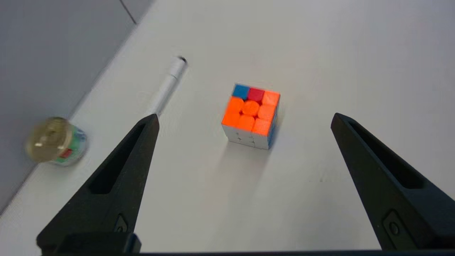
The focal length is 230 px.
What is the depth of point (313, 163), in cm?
28.4
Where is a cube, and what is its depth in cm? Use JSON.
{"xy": [249, 122], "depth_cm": 25.8}
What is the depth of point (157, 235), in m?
0.283
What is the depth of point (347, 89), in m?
0.313
